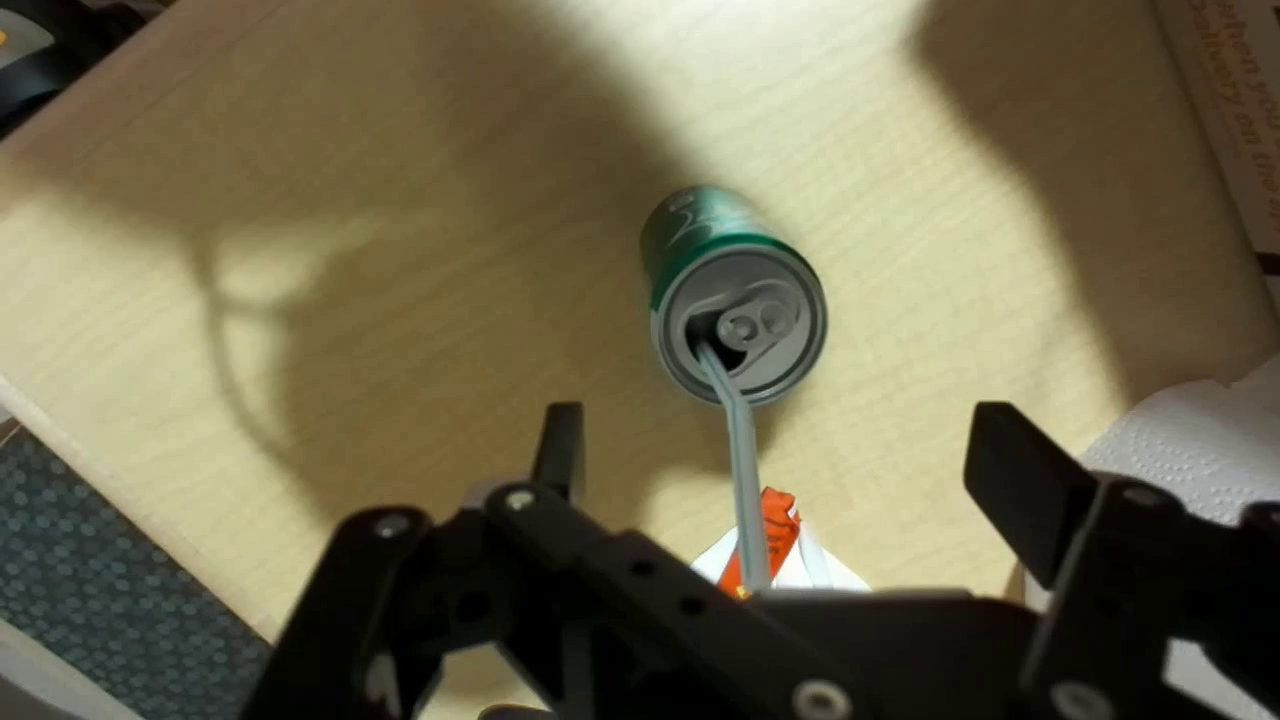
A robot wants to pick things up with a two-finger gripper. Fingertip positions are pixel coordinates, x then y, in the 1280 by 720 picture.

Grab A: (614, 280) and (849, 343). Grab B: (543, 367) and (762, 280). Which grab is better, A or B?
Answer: A

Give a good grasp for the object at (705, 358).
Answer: [[627, 363], [844, 259]]

